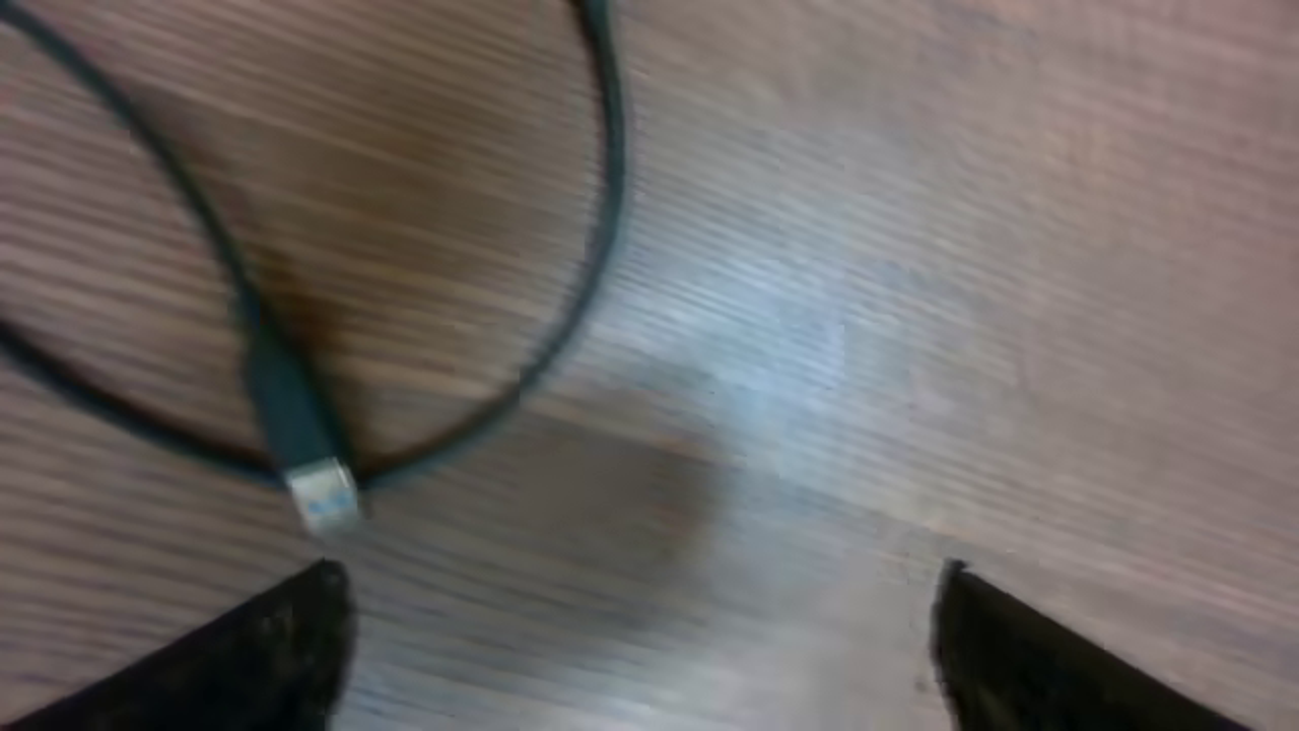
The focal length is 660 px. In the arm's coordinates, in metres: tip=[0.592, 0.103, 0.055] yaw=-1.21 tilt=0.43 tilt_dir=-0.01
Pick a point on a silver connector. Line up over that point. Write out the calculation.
Silver connector: pixel (321, 486)
Going straight down, the gripper lands at: (606, 499)
Error right in the image ~ -0.061 m
Error up in the image ~ 0.005 m
Image right, in the arm's axes = (cos(yaw), sin(yaw)) = (cos(-1.21), sin(-1.21)) = (0.353, -0.936)
Image up, in the arm's axes = (-sin(yaw), cos(yaw)) = (0.936, 0.353)
Move = error right * image right + error up * image up = -0.061 * (0.353, -0.936) + 0.005 * (0.936, 0.353) = (-0.017, 0.059) m
Target = tip + move = (0.592, 0.103) + (-0.017, 0.059) = (0.575, 0.162) m
Length of the move = sqrt((-0.017)**2 + 0.059**2) = 0.061 m
Lined up already (within 0.02 m)? 0.061 >= 0.02, so no
